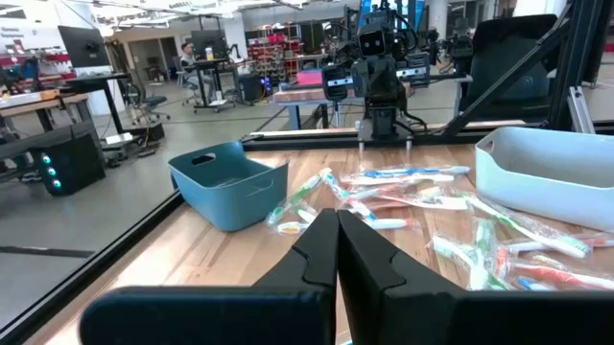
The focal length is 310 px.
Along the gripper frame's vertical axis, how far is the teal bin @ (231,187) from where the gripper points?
0.104 metres down
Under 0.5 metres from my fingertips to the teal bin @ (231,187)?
yes
